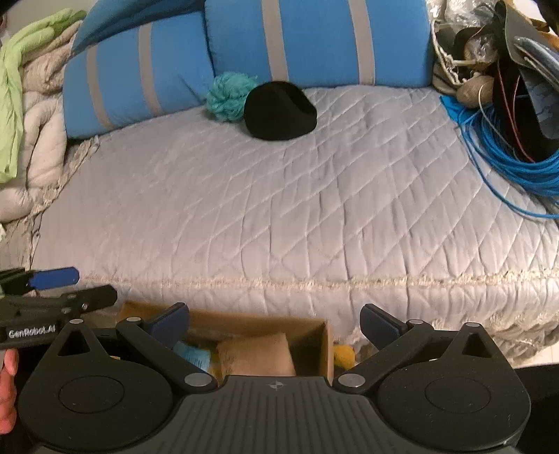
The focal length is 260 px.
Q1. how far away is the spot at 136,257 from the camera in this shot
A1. 36.3 centimetres

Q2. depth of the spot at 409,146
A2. 38.7 centimetres

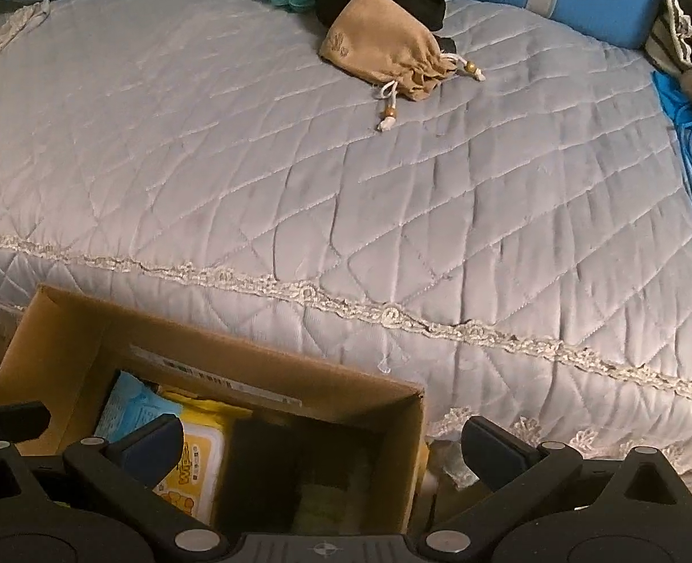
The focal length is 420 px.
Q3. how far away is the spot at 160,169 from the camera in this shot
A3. 30.9 centimetres

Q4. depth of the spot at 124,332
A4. 24.9 centimetres

